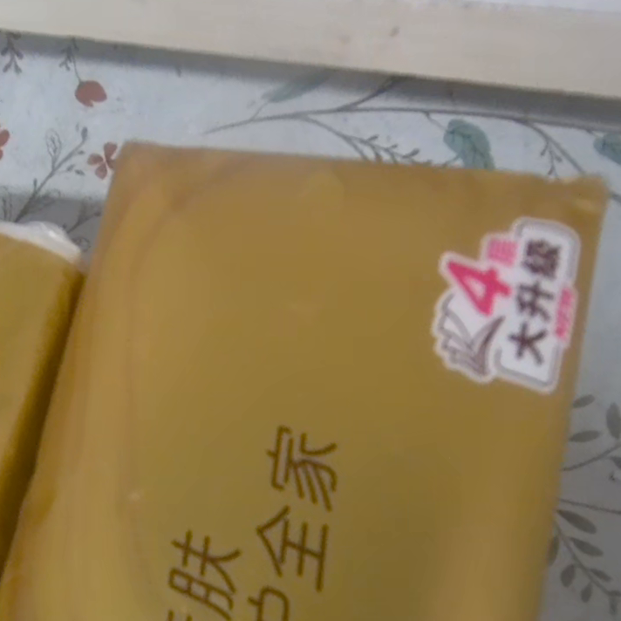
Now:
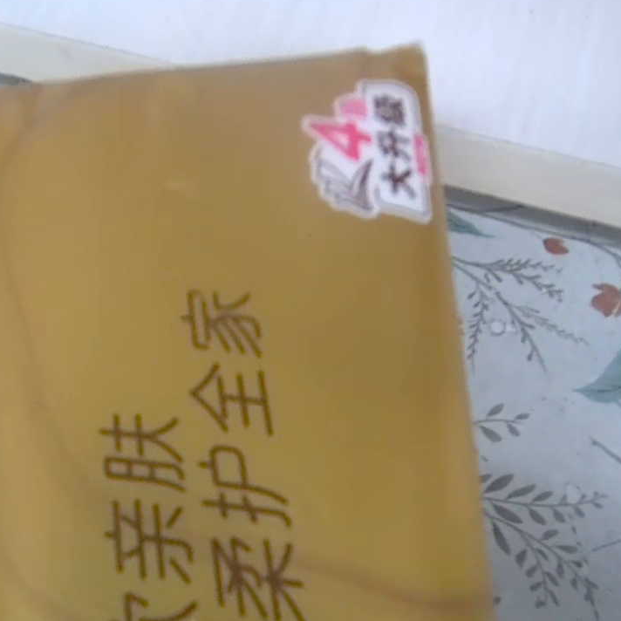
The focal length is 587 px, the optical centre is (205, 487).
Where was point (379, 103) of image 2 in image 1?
moved
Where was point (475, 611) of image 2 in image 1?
moved
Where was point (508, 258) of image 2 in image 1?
out of view
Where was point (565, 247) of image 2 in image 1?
out of view
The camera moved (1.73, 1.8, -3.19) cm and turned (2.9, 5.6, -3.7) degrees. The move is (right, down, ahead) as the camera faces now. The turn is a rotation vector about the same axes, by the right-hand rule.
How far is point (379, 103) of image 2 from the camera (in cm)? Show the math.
Same point in image 1: it moved, so can't triangulate
Depth by eye ≈ 8.8 cm
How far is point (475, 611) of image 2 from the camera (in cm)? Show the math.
Same point in image 1: it moved, so can't triangulate
Depth by eye ≈ 6.8 cm
